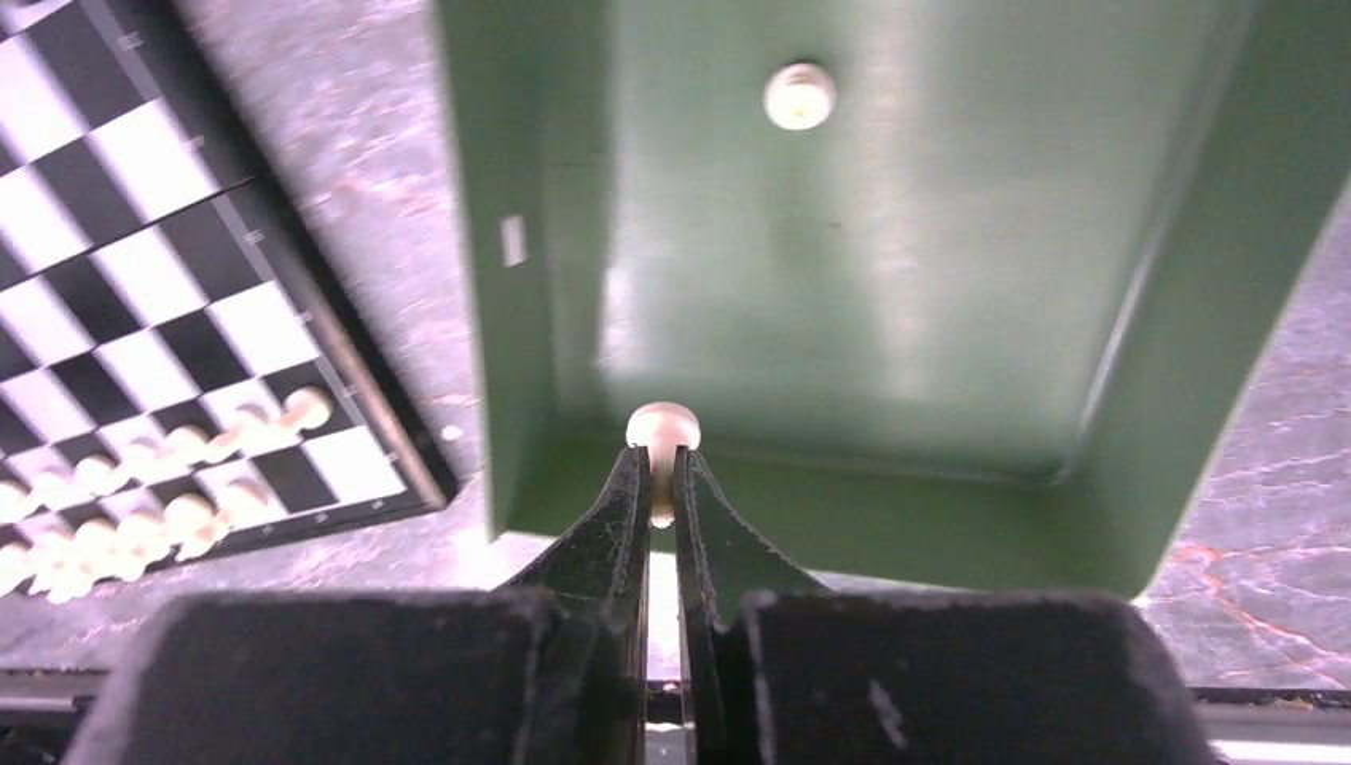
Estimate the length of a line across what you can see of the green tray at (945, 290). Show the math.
Physical span ~ 19.4 cm
Edge pixels: (477, 297), (1286, 297)
Span in the image = 1286 - 477 = 809 px
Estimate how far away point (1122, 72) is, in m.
0.184
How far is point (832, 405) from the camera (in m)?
0.248
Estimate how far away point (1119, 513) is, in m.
0.212
